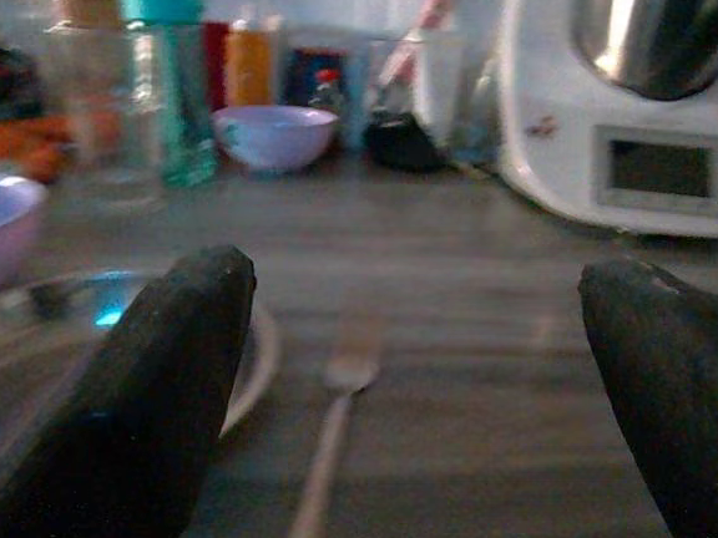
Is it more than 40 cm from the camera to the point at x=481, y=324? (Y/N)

N

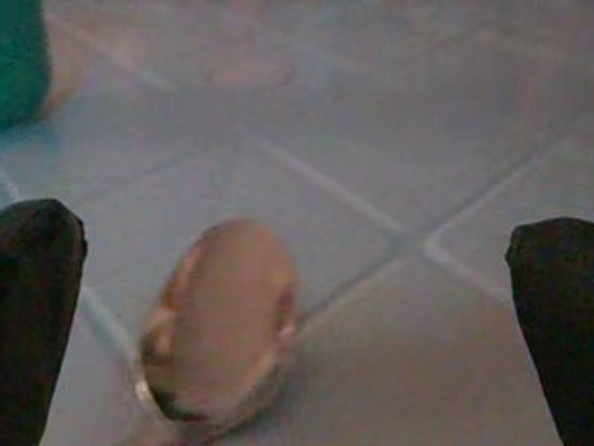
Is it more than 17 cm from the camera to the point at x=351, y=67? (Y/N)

Y

